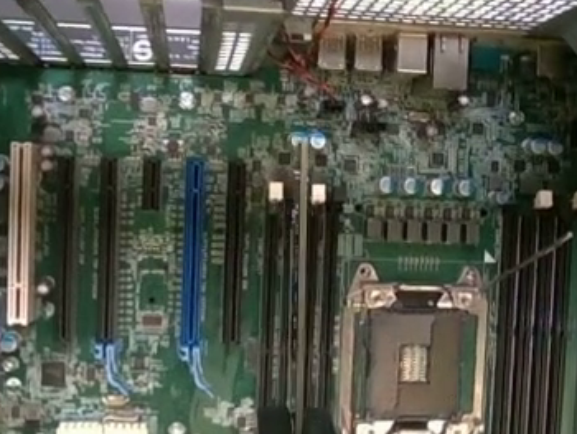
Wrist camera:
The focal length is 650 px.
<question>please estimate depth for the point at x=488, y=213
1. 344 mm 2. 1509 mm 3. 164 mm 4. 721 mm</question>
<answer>1.</answer>
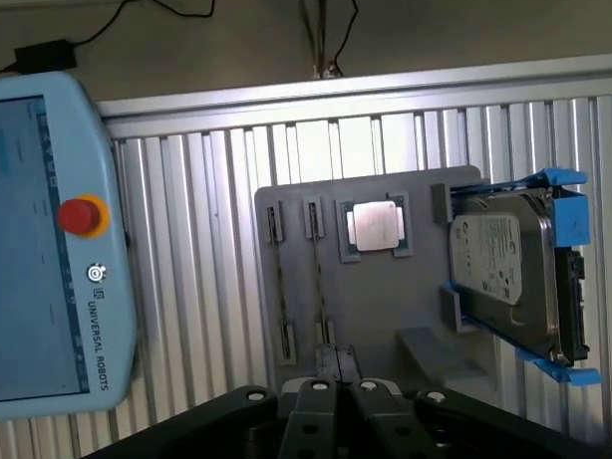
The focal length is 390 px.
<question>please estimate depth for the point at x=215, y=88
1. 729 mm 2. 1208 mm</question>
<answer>2.</answer>
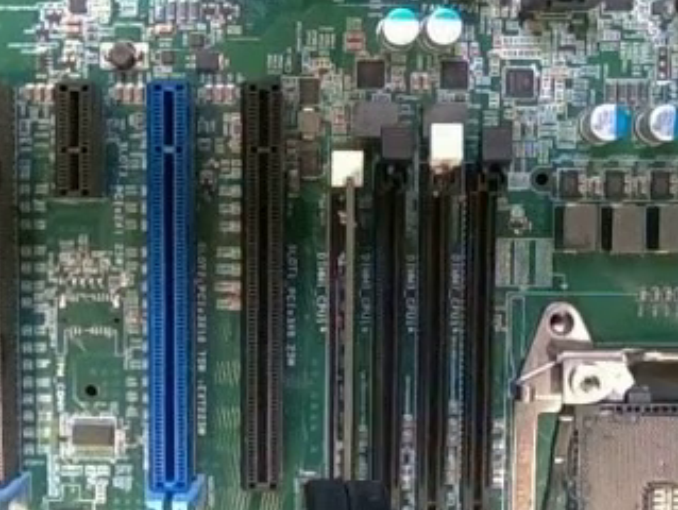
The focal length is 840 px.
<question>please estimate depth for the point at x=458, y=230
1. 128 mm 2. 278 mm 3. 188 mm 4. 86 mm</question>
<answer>3.</answer>
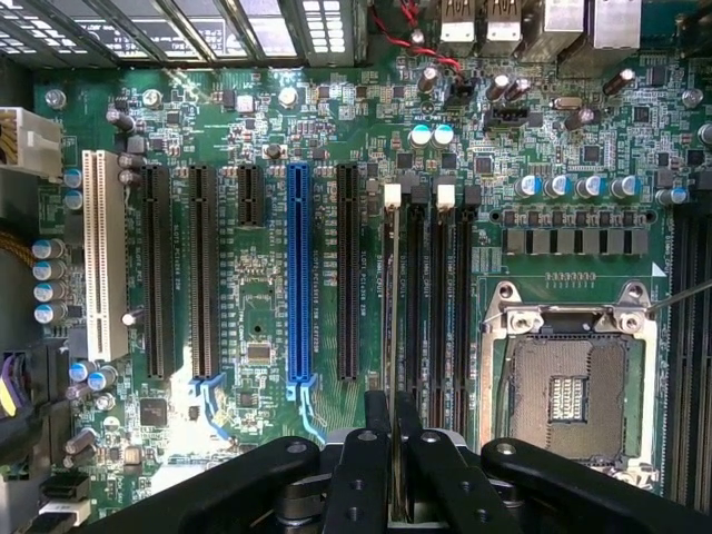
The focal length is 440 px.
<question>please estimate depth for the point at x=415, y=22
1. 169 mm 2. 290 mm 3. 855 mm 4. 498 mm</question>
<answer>1.</answer>
